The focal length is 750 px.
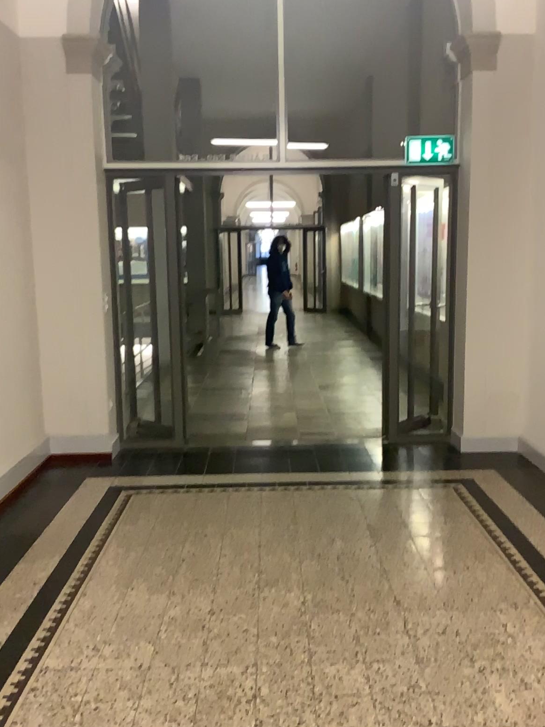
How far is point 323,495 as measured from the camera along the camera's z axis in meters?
4.67

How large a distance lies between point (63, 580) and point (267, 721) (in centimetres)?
144

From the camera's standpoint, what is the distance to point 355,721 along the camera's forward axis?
2.45 m

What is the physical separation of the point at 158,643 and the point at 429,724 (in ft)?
3.57

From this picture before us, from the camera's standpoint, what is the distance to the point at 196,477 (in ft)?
16.2

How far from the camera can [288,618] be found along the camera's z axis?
312cm

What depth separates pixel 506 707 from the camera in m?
2.50

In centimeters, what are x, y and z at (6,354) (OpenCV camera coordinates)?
(-167, -6, 475)

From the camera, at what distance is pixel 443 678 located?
8.77 ft

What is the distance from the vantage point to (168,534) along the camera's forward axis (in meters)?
4.07

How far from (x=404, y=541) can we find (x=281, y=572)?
0.75 m

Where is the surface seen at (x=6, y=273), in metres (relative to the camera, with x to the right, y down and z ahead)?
(-1.71, -0.58, 4.84)

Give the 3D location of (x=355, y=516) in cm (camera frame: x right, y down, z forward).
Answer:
(47, 87, 429)

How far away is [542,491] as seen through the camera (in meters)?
4.63

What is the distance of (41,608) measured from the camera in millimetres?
3250
